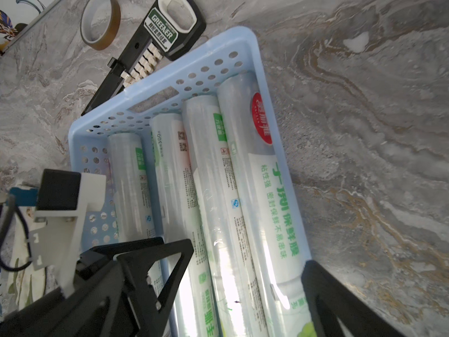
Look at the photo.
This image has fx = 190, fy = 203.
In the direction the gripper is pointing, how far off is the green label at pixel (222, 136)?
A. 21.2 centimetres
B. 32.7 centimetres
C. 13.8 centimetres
C
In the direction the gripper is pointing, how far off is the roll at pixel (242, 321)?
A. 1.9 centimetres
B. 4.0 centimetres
B
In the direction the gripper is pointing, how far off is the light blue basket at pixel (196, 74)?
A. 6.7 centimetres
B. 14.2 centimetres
B
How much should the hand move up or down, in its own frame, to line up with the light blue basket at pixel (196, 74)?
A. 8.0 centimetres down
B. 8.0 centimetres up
B
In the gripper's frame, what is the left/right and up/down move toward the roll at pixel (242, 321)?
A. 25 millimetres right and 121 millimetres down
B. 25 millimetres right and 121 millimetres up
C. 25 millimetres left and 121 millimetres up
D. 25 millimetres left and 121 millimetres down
A
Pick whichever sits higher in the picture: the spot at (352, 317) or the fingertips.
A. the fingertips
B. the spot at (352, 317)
A
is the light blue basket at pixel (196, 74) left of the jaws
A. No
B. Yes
B
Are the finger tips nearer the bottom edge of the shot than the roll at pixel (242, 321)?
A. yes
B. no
B
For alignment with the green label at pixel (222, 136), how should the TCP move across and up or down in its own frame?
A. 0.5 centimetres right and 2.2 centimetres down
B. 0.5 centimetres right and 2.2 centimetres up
B
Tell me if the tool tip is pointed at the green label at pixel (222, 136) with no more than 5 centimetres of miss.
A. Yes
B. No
A
